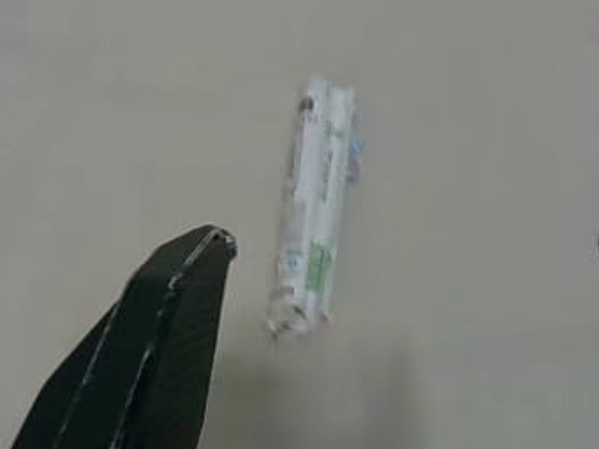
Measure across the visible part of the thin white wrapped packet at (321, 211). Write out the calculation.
Actual size ≈ 3.2 cm
Edge pixels: (282, 205), (343, 215)
Apparent size = √((343 − 282)² + (215 − 205)²) = 62 px
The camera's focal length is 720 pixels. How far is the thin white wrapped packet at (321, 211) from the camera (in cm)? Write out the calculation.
Depth = focal length × actual size ÷ apparent size = 720 × 3.2 ÷ 62 = 37.2 cm
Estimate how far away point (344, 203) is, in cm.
37.4
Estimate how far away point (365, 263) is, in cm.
35.9
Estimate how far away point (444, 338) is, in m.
0.342
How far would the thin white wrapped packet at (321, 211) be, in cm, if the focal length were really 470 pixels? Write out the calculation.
Depth = focal length × actual size ÷ apparent size = 470 × 3.2 ÷ 62 = 24.3 cm
